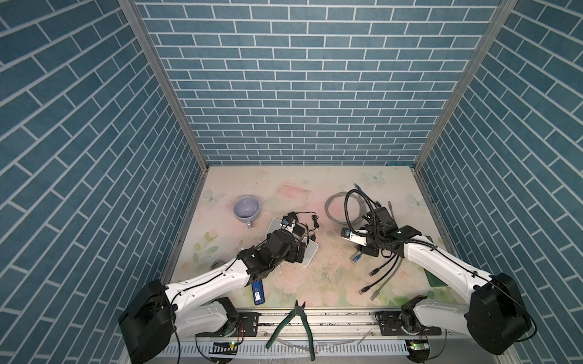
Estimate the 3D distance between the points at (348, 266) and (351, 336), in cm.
23.1
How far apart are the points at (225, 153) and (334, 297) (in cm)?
89.0
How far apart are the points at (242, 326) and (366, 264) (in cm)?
50.2
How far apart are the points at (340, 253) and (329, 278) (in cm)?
11.1
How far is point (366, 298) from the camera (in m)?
0.81
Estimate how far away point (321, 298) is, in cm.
81.2
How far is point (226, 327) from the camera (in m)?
0.64
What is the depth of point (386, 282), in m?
0.84
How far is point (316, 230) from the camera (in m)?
0.98
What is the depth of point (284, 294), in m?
0.82
